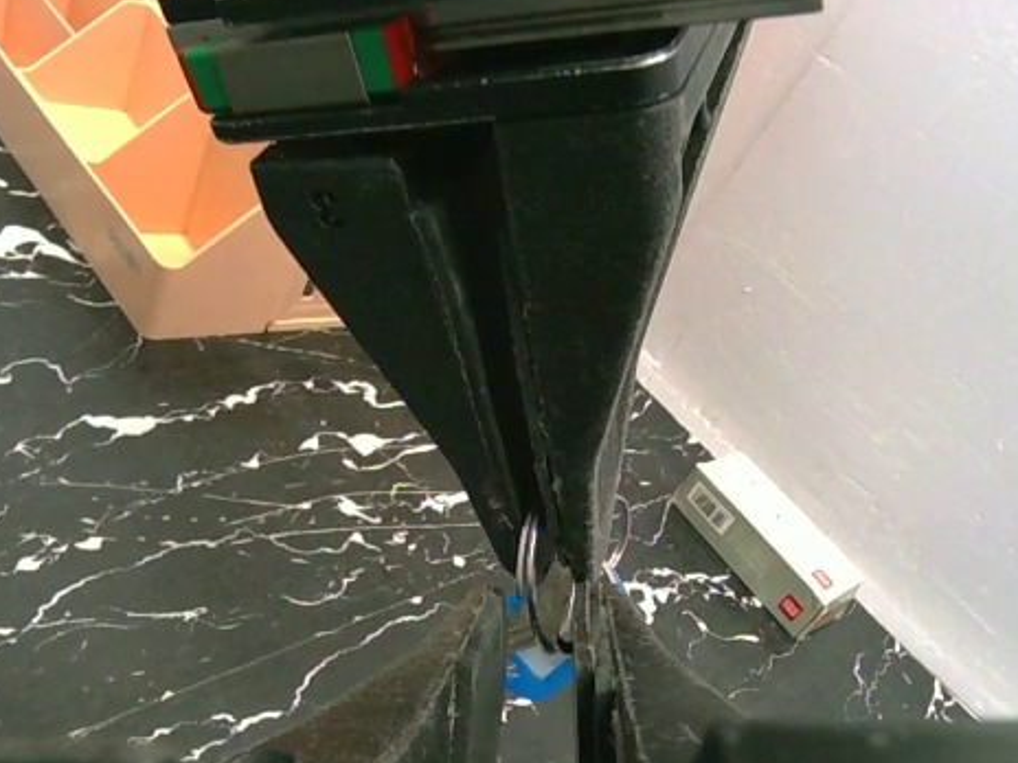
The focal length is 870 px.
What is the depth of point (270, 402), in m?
0.419
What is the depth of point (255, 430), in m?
0.401
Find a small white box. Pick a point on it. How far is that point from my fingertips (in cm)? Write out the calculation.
Where the fingertips would meet: at (538, 596), depth ≈ 14.9 cm
Small white box: at (764, 544), depth ≈ 50.0 cm
Ahead = object depth - fingertip depth = 50.0 - 14.9 = 35.1 cm
Right of the fingertips ≈ 11.2 cm
Down from the fingertips ≈ 1.0 cm
Total distance = sqrt(ahead^2 + right^2 + down^2) = sqrt(35.1^2 + 11.2^2 + 1.0^2) = 36.9 cm
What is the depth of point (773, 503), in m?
0.528
